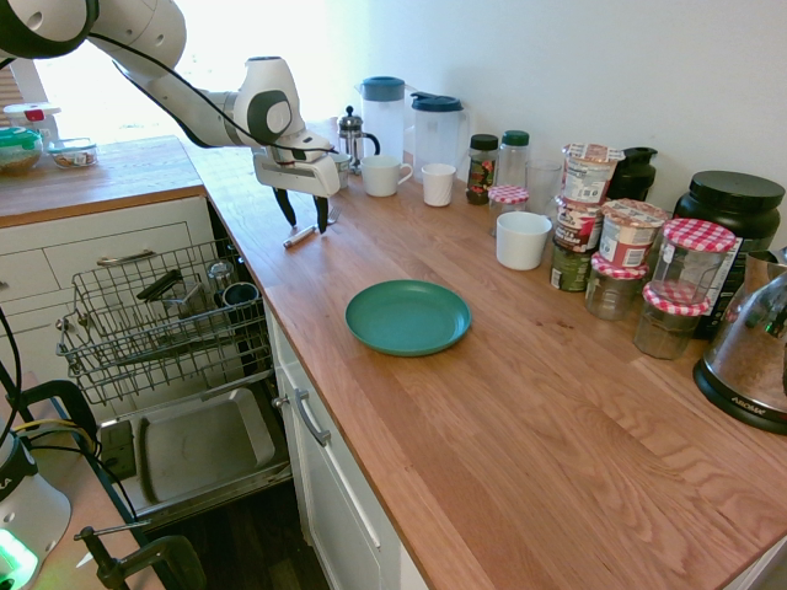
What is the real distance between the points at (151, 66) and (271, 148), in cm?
30.3
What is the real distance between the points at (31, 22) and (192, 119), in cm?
39.5
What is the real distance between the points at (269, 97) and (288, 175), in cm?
19.1
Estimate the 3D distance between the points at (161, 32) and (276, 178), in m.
0.419
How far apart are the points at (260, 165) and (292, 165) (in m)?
0.101
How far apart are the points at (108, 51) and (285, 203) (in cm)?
47.7
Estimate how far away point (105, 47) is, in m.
0.564
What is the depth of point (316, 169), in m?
0.890
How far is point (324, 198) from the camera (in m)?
0.969
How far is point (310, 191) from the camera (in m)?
0.947
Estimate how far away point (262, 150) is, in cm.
97.1
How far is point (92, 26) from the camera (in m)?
0.460
